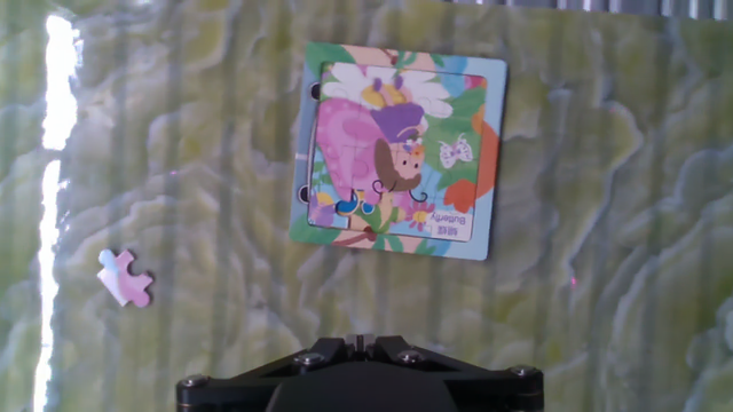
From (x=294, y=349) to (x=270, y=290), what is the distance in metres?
0.048

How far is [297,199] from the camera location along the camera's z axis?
38.2 cm

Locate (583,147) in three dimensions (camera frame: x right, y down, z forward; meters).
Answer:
(0.159, -0.040, 0.386)

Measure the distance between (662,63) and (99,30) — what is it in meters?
0.418

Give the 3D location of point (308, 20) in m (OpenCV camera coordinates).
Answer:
(-0.045, -0.134, 0.384)

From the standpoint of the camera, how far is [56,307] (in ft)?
1.268

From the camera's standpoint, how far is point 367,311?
1.271 ft

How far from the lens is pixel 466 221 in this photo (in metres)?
0.382

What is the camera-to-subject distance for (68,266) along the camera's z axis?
0.386 metres

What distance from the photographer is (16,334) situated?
38.7cm

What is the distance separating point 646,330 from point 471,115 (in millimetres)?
207

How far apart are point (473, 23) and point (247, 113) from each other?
180 millimetres

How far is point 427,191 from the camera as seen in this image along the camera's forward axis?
0.381 meters

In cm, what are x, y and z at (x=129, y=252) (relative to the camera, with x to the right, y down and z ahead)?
(-17.8, 3.8, 38.5)

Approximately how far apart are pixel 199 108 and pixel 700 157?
374 mm

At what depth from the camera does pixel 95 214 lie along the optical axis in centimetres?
38.5

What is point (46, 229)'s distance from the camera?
0.385 m

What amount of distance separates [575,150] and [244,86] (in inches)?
9.86
